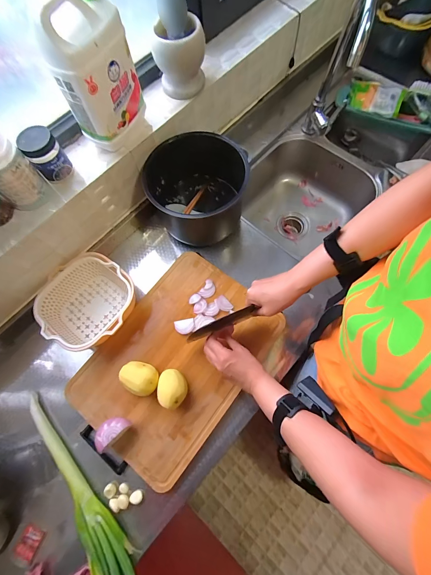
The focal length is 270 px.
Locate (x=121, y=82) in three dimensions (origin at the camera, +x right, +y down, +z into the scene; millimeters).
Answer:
(-174, -379, 500)

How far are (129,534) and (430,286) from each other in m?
0.653

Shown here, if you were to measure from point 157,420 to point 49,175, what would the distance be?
0.552m

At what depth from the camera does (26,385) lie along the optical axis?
931 mm

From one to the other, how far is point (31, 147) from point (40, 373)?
30.16 inches

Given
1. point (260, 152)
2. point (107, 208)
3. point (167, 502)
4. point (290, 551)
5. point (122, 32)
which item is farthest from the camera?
point (290, 551)

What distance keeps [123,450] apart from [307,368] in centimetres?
43.4

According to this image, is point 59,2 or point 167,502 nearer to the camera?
point 59,2

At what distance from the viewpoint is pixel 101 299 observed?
0.678 m

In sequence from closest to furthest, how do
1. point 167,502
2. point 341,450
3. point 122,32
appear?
point 341,450, point 122,32, point 167,502

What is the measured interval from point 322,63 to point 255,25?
31.0 cm

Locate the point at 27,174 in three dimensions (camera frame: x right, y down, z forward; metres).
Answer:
(-0.350, -0.211, 0.505)

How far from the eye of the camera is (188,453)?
1.822 ft

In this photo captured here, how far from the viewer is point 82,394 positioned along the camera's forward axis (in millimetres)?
596

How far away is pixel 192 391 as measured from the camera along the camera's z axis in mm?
586

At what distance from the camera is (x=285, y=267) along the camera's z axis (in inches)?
28.94

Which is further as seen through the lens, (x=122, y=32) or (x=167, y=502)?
(x=167, y=502)

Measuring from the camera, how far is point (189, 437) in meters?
0.560

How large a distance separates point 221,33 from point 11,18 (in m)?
0.462

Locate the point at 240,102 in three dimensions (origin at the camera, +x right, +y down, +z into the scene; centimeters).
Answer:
(7.2, -53.9, 79.0)

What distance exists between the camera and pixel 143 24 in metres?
0.563

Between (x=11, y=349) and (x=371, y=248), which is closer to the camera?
(x=371, y=248)

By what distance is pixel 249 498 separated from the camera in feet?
3.840
